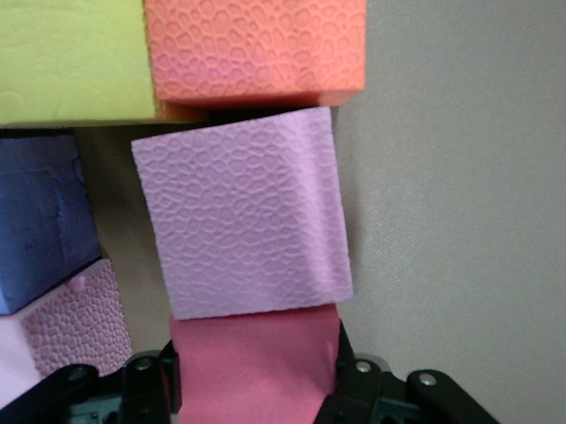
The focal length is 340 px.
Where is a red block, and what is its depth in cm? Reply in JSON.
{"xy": [252, 366], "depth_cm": 12.3}
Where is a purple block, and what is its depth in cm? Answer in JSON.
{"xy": [246, 216], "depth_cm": 10.3}
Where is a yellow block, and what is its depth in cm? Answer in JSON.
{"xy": [72, 57], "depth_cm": 9.9}
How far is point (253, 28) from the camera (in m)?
0.091
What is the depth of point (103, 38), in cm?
9.7
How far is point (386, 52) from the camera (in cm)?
14.7
